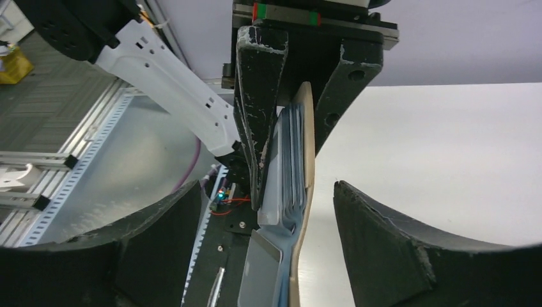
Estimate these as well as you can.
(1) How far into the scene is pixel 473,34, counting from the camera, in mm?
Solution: I'd estimate 527 millimetres.
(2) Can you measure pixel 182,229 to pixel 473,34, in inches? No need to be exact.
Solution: They're about 26 inches apart.
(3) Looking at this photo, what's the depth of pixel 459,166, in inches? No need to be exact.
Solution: About 18 inches.
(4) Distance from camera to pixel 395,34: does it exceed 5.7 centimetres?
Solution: yes
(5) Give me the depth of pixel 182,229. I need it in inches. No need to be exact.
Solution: It's 5 inches away.
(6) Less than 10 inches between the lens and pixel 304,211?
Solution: yes
